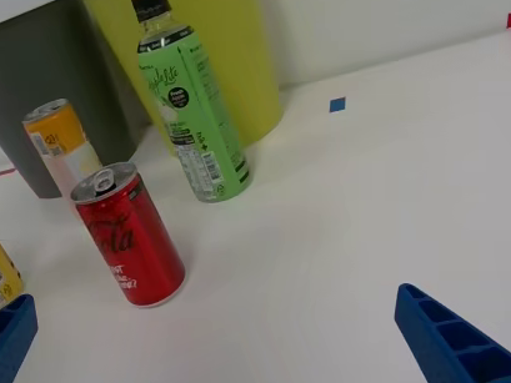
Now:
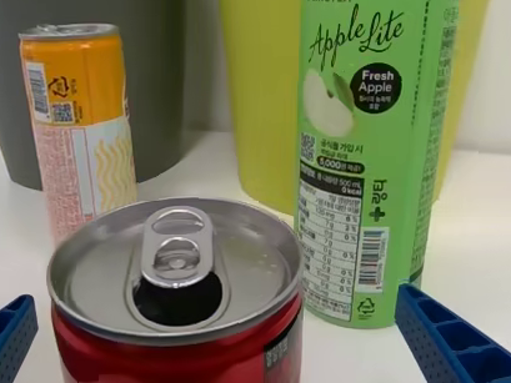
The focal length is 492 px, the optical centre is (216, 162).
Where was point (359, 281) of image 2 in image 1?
[212, 178]
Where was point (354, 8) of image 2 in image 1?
[155, 70]
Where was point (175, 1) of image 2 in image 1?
[95, 62]
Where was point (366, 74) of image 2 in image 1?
[172, 93]
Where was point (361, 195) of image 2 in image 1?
[194, 141]
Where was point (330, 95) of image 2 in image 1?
[163, 105]
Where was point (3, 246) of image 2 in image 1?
[51, 229]
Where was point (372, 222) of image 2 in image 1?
[204, 151]
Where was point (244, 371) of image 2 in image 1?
[123, 201]
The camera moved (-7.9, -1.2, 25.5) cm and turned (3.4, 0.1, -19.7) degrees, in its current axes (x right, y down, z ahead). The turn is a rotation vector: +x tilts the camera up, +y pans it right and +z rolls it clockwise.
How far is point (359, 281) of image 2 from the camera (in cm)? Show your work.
Match in image 1: (212, 178)
Lens distortion: small
Corrected for the turn = (212, 178) rotated by (-3.4, -0.1, 19.7) degrees = (201, 204)
Disparity in x = 201 - 359 = -158 px
Pixels from centre = 201 - 216 = -15 px
Depth = (focal length * move right - pixels from centre * move ahead) / disparity = (492 * (-7.9) - (-15) * 25.5) / (-158) = (-3886.8 - (-382.5)) / (-158) = -3504.3 / (-158) = 22.2 cm
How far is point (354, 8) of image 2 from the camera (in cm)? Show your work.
Match in image 1: (155, 70)
Lens distortion: small
Corrected for the turn = (155, 70) rotated by (-3.4, -0.1, 19.7) degrees = (184, 84)
Disparity in x = 184 - 354 = -170 px
Pixels from centre = 184 - 216 = -32 px
Depth = (focal length * move right - pixels from centre * move ahead) / disparity = (492 * (-7.9) - (-32) * 25.5) / (-170) = (-3886.8 - (-816)) / (-170) = -3070.8 / (-170) = 18.1 cm
